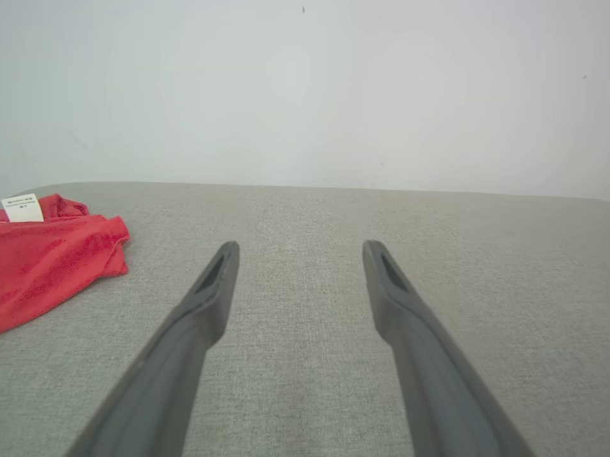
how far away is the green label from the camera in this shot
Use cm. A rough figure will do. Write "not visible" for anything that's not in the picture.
not visible

